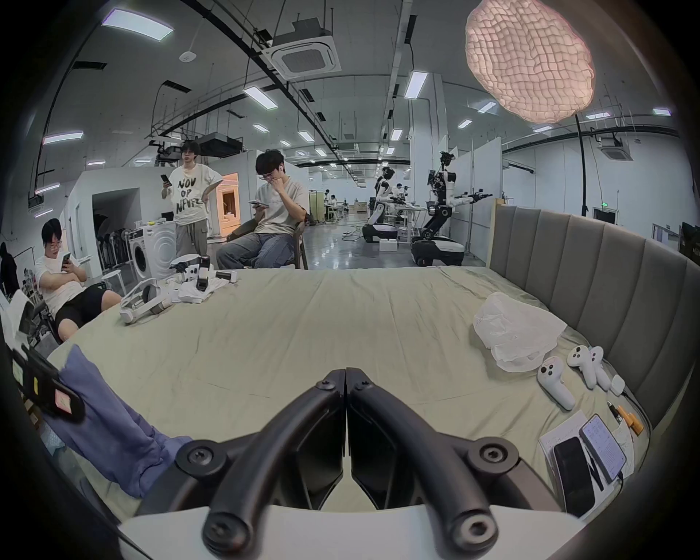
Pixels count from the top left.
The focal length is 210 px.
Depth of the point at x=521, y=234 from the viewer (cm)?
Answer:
67.4
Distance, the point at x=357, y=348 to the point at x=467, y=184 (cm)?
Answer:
362.6
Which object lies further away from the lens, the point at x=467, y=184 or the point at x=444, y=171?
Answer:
point at x=467, y=184
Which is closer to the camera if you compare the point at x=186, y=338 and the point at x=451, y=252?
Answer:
point at x=186, y=338
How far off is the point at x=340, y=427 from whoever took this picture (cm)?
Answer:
8.1
